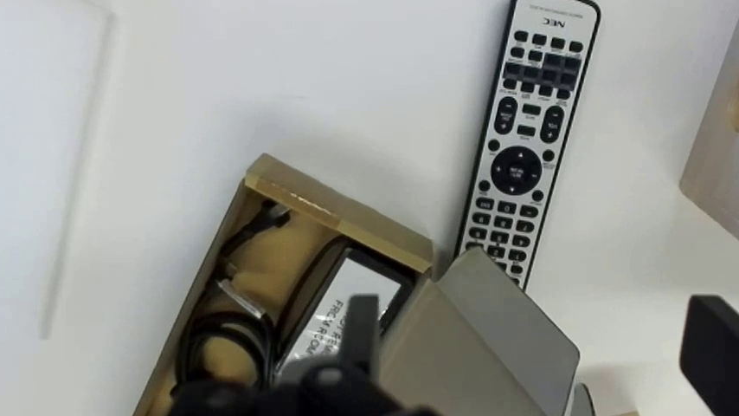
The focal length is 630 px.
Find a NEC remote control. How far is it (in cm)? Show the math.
Pixel: (555, 16)
Edges: (484, 125), (564, 145)
Apparent span = √((564 − 484)² + (145 − 125)²) = 82 px
Physical span ≈ 4.8 cm
Depth = focal length × physical span ÷ apparent span = 630 × 4.8 ÷ 82 = 36.9 cm
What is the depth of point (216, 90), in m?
0.378
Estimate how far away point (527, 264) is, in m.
0.394
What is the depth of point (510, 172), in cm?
37.3
